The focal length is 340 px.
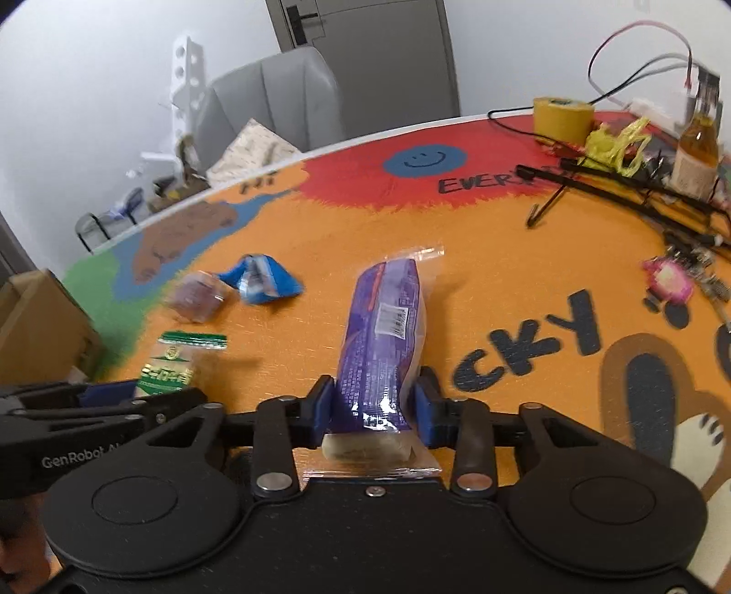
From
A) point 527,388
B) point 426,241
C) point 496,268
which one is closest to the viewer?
point 527,388

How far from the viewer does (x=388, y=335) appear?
137 mm

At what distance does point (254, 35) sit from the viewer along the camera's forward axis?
4.179ft

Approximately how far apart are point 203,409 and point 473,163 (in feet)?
1.14

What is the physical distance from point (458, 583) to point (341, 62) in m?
1.94

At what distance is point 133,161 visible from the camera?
1.55 m

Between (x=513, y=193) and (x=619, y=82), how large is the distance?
0.67 metres

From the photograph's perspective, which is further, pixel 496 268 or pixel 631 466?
pixel 496 268

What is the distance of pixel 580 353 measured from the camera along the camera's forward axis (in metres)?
0.16

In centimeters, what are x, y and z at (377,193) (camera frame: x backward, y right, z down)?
(-32.6, 0.2, -10.7)

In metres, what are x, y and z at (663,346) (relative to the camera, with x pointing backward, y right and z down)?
(-0.149, 0.172, 0.027)

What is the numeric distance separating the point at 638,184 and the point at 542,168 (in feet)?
0.34

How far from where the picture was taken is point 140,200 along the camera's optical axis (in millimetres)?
1541

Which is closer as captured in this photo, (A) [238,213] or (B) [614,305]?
(B) [614,305]

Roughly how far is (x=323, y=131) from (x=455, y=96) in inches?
48.66

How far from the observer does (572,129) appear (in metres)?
0.31

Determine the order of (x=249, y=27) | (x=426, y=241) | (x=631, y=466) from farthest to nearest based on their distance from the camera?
(x=249, y=27), (x=426, y=241), (x=631, y=466)

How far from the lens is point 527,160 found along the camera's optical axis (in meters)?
0.33

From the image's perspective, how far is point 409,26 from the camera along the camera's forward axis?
1358 millimetres

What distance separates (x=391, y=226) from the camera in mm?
279

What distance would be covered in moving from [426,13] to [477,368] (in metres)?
1.93

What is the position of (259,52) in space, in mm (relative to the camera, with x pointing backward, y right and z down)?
(-1350, -604, -1289)

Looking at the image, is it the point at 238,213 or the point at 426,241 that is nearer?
the point at 426,241
